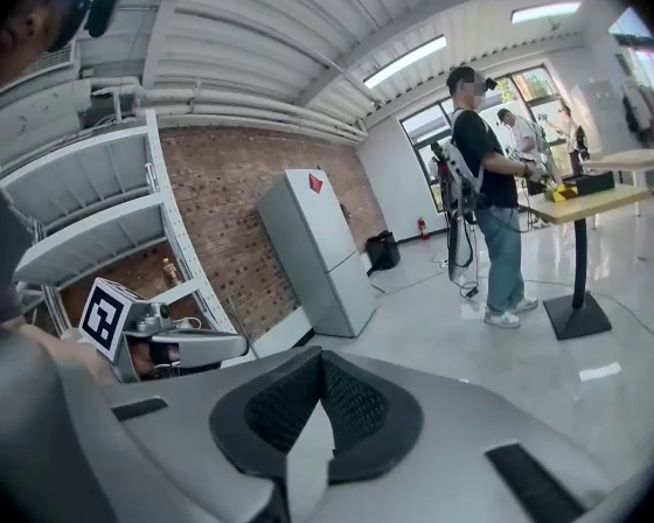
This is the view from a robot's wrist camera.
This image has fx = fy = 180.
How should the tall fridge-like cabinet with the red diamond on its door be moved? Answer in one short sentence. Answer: Keep it upright and have two people move it, as it could tip over.
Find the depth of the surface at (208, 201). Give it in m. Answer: 1.31 m
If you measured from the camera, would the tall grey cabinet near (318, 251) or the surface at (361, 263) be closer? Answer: The tall grey cabinet near (318, 251)
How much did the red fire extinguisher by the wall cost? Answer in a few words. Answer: Can't tell from the photo.
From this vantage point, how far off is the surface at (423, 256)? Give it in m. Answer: 2.57 m
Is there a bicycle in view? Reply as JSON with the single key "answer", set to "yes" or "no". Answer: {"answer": "no"}
